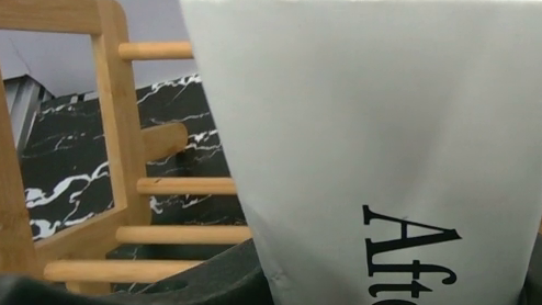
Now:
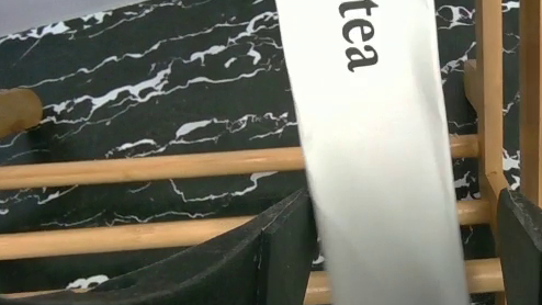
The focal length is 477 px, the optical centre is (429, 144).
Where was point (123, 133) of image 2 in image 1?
hidden
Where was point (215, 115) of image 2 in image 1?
hidden
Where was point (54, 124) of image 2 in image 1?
[194, 149]
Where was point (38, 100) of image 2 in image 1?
[186, 131]
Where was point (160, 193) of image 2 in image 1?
hidden
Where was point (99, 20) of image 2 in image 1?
hidden
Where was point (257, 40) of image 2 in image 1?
hidden
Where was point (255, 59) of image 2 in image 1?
hidden
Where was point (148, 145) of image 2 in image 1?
hidden
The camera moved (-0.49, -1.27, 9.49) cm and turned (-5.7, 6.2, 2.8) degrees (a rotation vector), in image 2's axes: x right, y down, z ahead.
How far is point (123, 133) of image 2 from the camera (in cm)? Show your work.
Same point in image 1: hidden, so can't triangulate
Depth by eye ≈ 35.8 cm
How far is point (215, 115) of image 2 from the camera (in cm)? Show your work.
Same point in image 1: hidden, so can't triangulate
Depth by eye ≈ 36.7 cm
